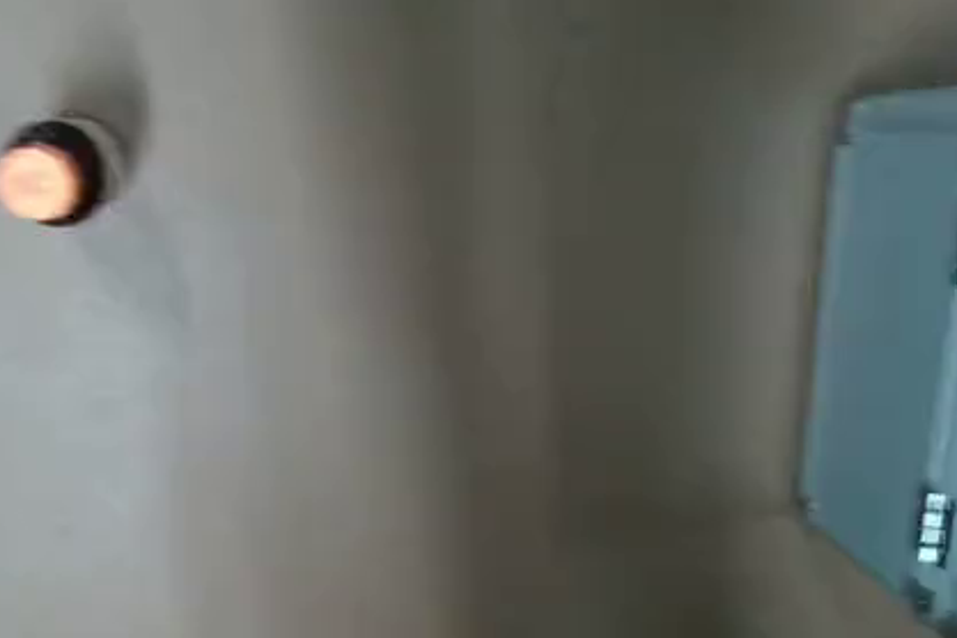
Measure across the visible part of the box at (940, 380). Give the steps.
Actual span ≈ 25.5 cm
Opposite edges: (940, 88), (940, 634)
Span in pixels = 634 - 88 = 546 px
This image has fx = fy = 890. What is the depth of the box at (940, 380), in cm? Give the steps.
Distance from the camera = focal length * actual span / span in pixels = 890 * 25.5 / 546 = 41.6 cm
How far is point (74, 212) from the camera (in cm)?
36.9
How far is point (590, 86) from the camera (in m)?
0.446
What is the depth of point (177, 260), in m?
0.462
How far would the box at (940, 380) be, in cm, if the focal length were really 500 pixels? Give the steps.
Distance from the camera = focal length * actual span / span in pixels = 500 * 25.5 / 546 = 23.4 cm
